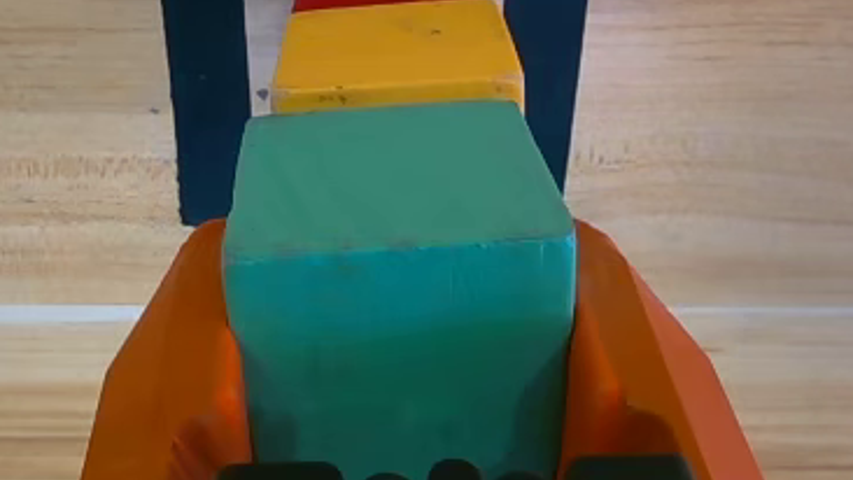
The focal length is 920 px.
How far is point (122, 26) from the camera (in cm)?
22.4
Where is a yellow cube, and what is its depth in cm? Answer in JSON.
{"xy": [413, 52], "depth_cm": 15.3}
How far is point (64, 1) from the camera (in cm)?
22.1
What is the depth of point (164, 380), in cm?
10.4
